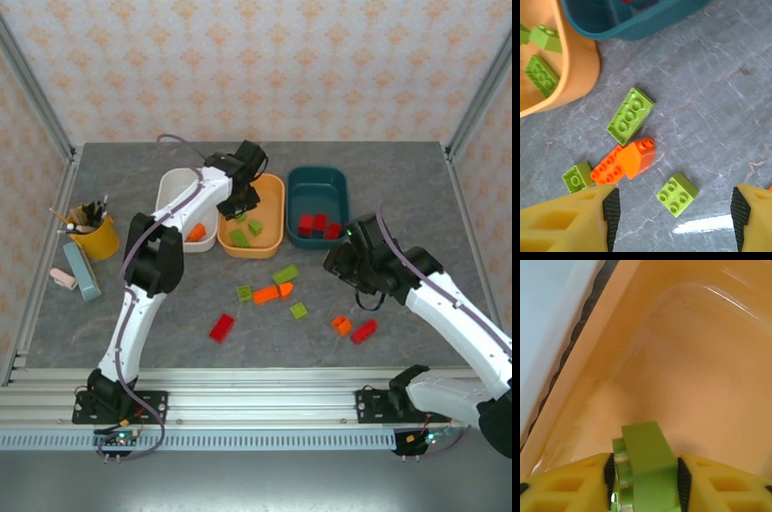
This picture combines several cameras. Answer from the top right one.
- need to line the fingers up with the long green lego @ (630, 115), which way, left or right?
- left
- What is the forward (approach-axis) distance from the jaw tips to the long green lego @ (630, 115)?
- about 173 millimeters
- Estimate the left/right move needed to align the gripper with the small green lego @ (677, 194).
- right by 2 millimeters
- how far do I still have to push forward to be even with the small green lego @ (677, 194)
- about 109 millimeters
